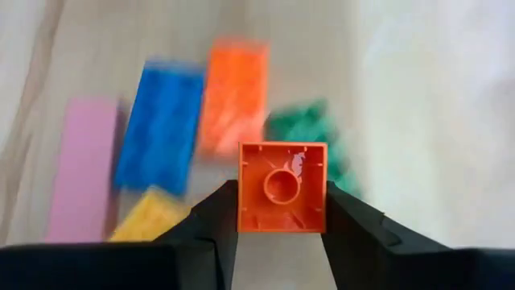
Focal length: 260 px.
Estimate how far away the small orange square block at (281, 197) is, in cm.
9.3
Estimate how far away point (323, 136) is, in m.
0.143
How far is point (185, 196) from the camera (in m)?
0.141
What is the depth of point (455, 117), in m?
0.186
